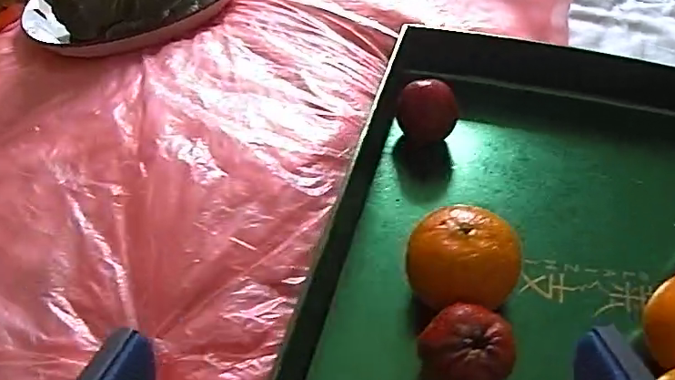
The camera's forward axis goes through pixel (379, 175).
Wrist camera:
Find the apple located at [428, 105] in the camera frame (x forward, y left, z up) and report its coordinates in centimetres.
27.8, -3.2, 3.5
